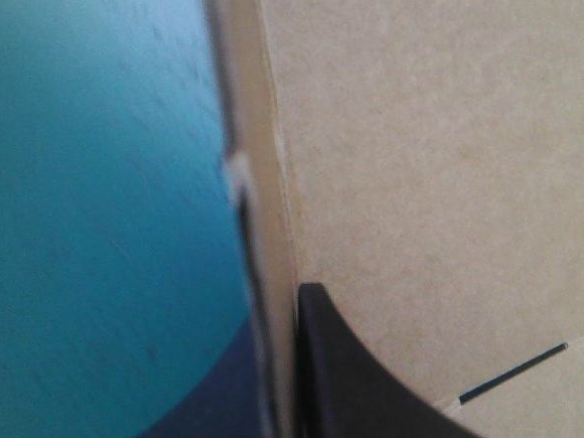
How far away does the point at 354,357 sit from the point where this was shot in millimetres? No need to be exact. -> 84
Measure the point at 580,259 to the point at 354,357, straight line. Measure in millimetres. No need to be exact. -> 207
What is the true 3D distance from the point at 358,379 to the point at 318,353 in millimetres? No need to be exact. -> 11
